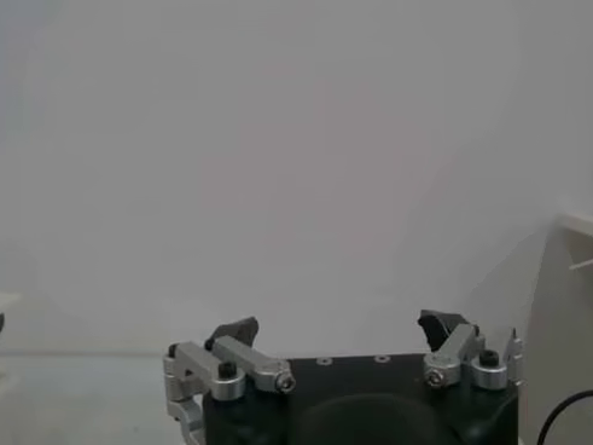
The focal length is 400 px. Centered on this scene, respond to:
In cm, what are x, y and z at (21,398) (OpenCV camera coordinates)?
(-33.4, 21.4, 50.1)

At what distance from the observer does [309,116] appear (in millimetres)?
516

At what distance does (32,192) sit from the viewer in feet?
1.82

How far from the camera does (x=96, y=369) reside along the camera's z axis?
1.830 feet

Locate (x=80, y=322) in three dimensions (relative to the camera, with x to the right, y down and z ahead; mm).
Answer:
(-308, 143, 586)

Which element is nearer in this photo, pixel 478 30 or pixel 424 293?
pixel 478 30

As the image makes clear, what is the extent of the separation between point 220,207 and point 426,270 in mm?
295

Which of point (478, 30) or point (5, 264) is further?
point (5, 264)

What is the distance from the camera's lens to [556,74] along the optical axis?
488mm

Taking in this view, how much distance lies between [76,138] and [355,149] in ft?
1.20

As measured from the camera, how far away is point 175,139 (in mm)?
532

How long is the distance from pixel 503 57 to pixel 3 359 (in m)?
0.79

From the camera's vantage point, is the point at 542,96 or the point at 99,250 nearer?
the point at 542,96

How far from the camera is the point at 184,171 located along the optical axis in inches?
21.20

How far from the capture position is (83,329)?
0.59 metres

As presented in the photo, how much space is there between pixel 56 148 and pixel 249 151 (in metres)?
0.26

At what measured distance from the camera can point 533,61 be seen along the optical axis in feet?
1.60

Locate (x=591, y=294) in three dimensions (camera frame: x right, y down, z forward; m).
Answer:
(0.386, 0.094, 0.498)

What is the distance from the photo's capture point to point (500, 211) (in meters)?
0.52

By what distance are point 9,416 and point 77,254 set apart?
203 mm

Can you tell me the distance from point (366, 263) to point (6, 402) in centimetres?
47.3
